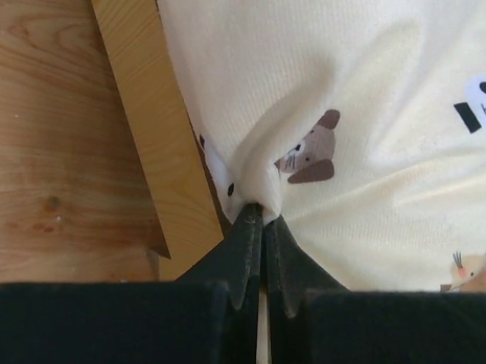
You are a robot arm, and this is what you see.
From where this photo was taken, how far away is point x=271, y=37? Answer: 11.4 centimeters.
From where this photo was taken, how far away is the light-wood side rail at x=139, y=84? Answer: 17.4 centimeters.
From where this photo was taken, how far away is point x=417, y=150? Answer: 13.8 centimeters.
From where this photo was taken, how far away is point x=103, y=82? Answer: 23.5 centimeters.
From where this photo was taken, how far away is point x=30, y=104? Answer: 21.5 centimeters.
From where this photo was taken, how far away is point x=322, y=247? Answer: 14.2 centimeters.
